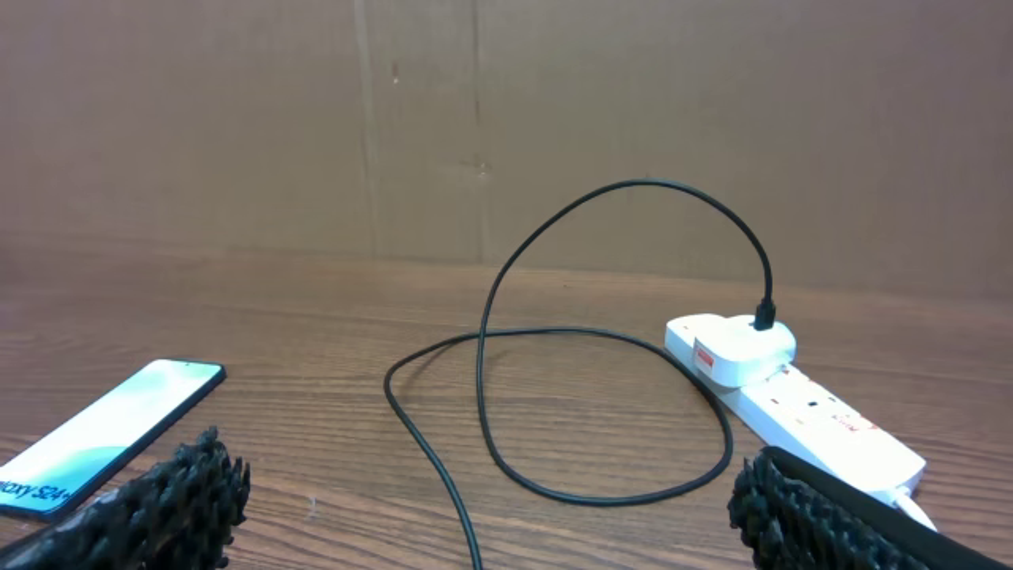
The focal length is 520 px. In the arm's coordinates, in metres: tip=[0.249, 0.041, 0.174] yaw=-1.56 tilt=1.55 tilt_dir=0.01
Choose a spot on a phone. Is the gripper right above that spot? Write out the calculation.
Phone: pixel (57, 472)
Going straight down, the gripper lands: below the picture
Error right in the picture: about -0.300 m
Error up in the picture: about 0.177 m
Picture right, in the arm's axes = (cos(yaw), sin(yaw)) = (cos(-1.56), sin(-1.56)) = (0.011, -1.000)
Picture up, in the arm's axes = (-sin(yaw), cos(yaw)) = (1.000, 0.011)
Move = error right * picture right + error up * picture up = -0.300 * (0.011, -1.000) + 0.177 * (1.000, 0.011) = (0.174, 0.302) m
Target = tip + move = (0.249, 0.041) + (0.174, 0.302) = (0.423, 0.343) m
Length of the move = sqrt(0.174^2 + 0.302^2) = 0.349 m
Lined up (within 0.02 m)? 0.349 >= 0.02, so no
